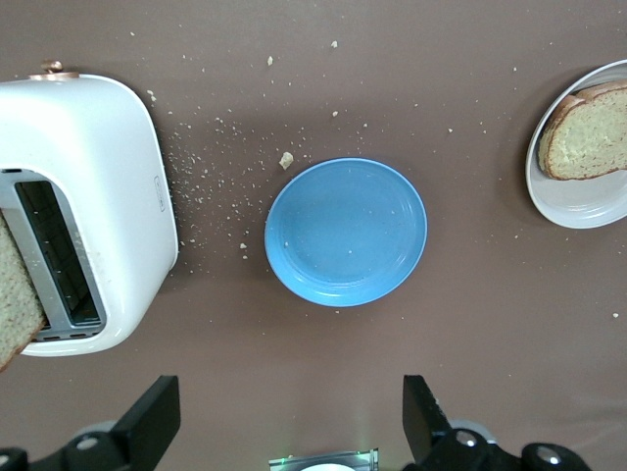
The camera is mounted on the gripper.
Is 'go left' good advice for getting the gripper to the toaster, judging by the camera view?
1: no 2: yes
2

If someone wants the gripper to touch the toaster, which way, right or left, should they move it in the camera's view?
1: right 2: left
2

